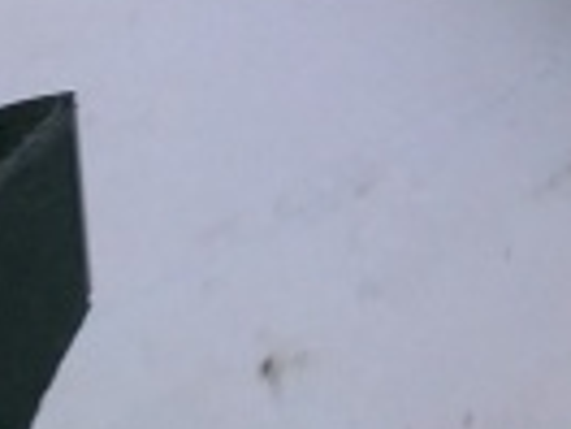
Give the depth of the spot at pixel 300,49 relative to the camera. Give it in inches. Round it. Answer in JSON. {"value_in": 14}
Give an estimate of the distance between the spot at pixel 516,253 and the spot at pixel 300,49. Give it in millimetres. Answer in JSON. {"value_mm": 117}
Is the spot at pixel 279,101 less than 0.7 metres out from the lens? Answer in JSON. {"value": true}
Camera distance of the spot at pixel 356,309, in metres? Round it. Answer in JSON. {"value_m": 0.26}
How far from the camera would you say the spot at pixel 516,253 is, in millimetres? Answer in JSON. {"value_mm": 286}
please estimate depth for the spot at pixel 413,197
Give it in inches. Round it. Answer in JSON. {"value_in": 12}
